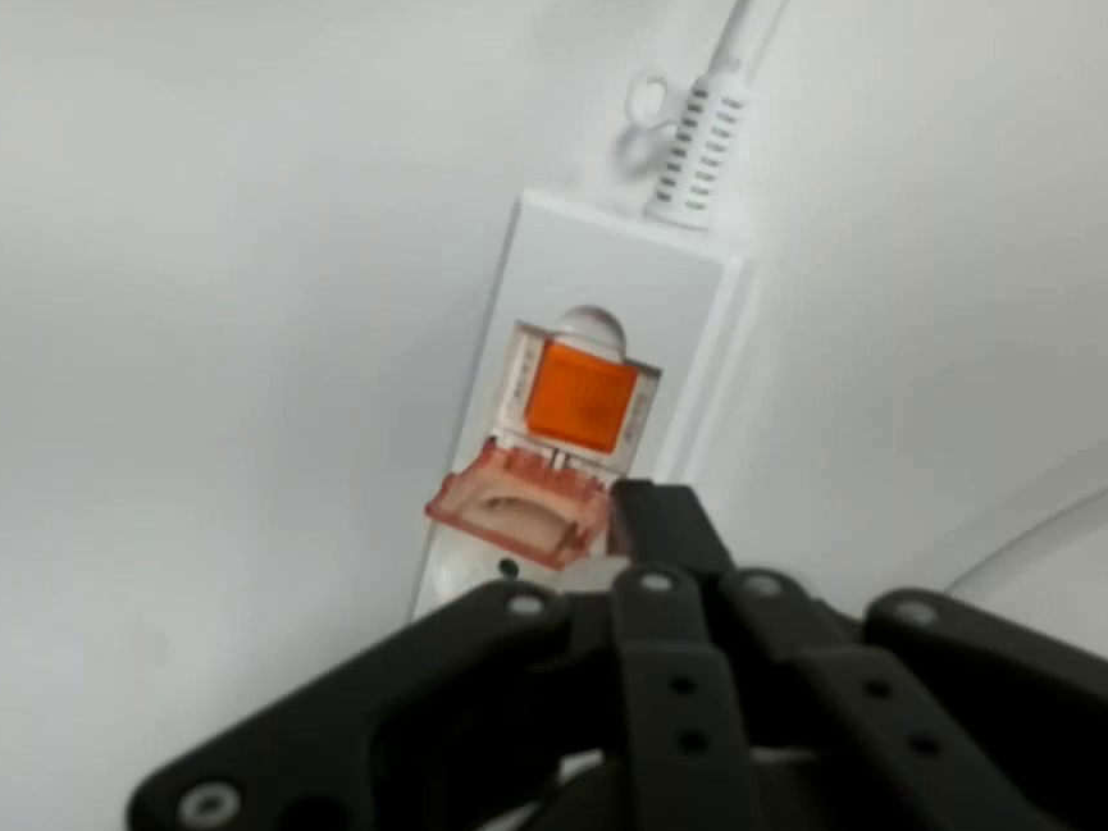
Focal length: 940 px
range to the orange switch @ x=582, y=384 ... 20.0 cm
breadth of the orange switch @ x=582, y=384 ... 2.0 cm
